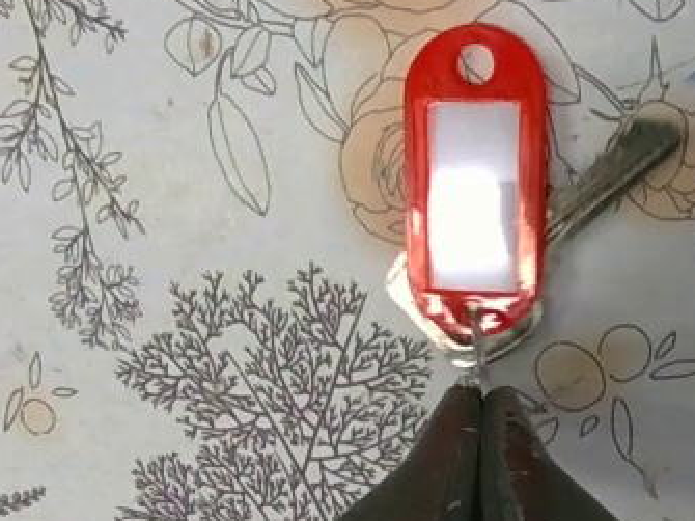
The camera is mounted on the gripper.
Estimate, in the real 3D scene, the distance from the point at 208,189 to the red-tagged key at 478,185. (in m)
The distance is about 0.05 m.
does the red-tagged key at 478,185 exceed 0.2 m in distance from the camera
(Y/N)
N
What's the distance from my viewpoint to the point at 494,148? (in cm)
It's about 14 cm away.
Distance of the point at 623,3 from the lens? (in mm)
The depth is 130 mm.
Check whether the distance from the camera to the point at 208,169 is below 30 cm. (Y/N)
Y
